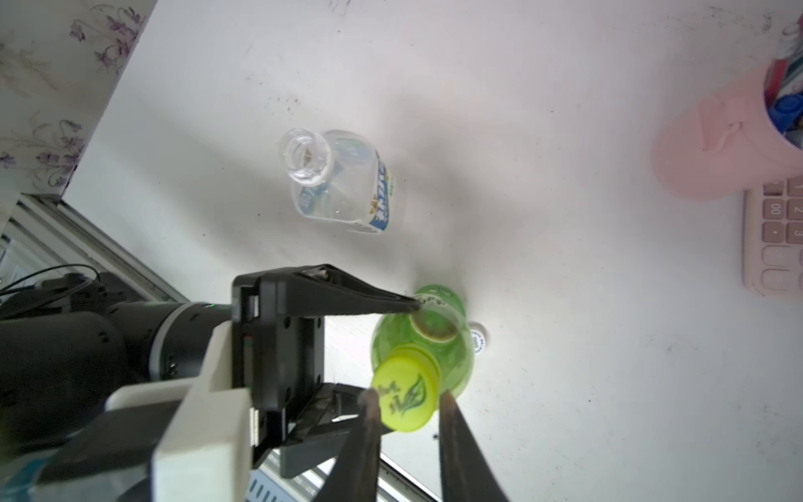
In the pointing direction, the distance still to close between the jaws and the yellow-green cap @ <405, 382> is 2 cm.
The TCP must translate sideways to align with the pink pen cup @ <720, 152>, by 28 cm right.
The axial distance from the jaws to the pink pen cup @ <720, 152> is 20 cm.
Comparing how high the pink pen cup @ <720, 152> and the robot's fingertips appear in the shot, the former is higher.
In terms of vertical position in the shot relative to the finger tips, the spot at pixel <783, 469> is further down.
